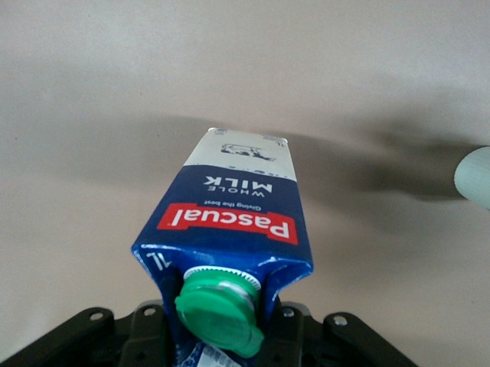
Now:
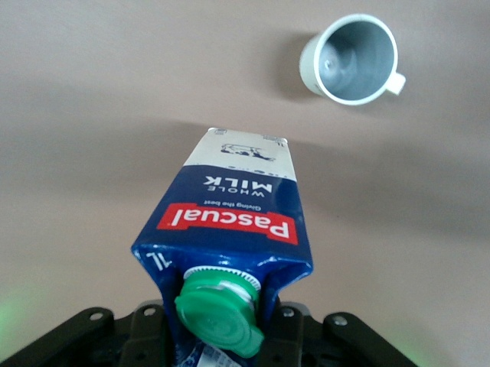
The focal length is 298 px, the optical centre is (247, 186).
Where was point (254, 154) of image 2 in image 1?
moved
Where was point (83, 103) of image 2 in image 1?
hidden
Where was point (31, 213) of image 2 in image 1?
hidden
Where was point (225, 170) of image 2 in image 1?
moved
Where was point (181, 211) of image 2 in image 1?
moved
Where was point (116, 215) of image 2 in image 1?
hidden
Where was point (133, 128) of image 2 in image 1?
hidden
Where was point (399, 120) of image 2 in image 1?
out of view
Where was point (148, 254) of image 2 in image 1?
on the gripper
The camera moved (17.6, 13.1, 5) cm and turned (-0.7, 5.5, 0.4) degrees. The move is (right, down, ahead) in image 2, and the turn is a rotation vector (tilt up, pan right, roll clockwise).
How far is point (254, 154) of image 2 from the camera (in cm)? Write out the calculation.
Same point in image 1: it moved, so can't triangulate
Depth by eye ≈ 19.4 cm
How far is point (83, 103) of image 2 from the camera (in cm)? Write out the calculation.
Same point in image 1: hidden, so can't triangulate
Depth by eye ≈ 38.9 cm
